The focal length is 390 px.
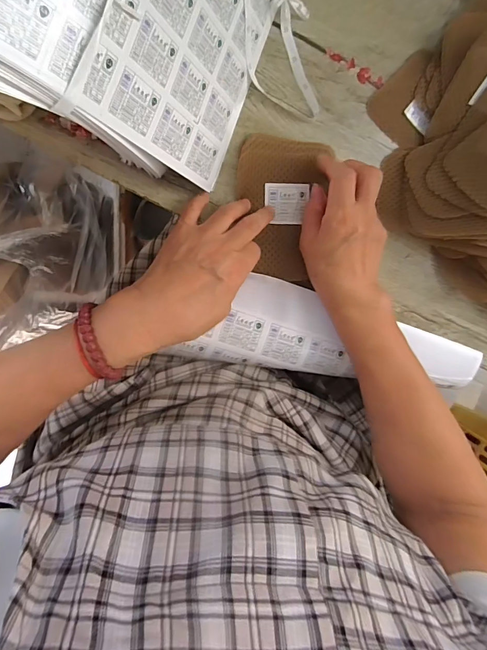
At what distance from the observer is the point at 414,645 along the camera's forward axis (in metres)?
0.225

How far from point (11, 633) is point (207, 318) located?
190mm

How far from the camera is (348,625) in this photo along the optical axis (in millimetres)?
215

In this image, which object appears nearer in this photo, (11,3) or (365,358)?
(11,3)

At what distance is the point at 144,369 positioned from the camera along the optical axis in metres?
0.413

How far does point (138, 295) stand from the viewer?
29.6 cm

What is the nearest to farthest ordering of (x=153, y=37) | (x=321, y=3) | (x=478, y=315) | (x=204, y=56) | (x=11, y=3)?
(x=11, y=3) < (x=153, y=37) < (x=204, y=56) < (x=321, y=3) < (x=478, y=315)

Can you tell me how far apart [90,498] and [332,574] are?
5.30 inches

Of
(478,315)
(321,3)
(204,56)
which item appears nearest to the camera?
(204,56)

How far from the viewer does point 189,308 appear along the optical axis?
295mm

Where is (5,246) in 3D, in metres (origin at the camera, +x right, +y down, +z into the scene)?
(-0.325, -0.112, 0.517)

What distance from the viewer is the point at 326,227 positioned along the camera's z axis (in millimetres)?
333

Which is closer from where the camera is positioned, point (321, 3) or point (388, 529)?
point (388, 529)

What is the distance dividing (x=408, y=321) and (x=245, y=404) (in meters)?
0.197

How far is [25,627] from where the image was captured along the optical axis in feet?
0.606

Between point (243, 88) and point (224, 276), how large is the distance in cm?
19.5

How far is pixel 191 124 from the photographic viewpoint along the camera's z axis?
11.90 inches

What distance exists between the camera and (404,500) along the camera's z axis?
1.207ft

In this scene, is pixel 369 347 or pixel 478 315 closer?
pixel 369 347

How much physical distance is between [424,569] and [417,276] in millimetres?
253

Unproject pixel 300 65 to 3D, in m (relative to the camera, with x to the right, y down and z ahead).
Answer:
(0.058, -0.263, 0.350)

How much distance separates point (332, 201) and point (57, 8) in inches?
9.41

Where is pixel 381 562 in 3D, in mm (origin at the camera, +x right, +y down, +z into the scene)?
(81, 135, 259)
